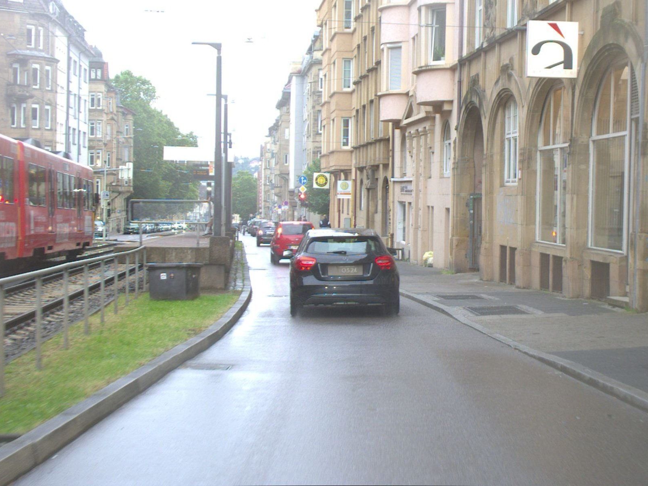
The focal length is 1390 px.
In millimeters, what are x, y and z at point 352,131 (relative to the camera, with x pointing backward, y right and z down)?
(-76314, 1574, -6074)

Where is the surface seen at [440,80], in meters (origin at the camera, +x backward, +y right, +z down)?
(-40.41, 3.39, -4.71)

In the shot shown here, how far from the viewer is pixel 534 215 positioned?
1148 inches

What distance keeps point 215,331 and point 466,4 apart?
927 inches

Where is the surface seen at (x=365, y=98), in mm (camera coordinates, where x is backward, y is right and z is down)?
(-76144, 2248, -7898)

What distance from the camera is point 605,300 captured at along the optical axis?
79.5 feet

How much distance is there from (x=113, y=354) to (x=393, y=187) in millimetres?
45148

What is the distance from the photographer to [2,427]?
31.1ft

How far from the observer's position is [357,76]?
76324 mm

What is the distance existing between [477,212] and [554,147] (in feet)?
29.6

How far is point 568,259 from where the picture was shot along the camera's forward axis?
27.0 meters

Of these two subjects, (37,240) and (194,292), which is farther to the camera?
(37,240)

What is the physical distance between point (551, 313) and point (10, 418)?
13.0 metres

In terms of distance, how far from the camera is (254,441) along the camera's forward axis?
32.2ft

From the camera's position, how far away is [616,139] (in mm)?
23796

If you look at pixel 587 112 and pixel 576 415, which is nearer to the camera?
pixel 576 415

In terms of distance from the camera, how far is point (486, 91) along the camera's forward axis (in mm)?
35462

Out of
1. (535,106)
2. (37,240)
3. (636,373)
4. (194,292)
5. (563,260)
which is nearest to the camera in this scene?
(636,373)

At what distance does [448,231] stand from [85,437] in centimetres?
3393

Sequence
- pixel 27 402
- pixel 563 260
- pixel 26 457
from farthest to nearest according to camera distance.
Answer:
pixel 563 260
pixel 27 402
pixel 26 457

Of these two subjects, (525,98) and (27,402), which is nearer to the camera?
(27,402)

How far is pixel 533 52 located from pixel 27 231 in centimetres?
1315

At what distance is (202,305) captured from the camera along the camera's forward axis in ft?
77.1
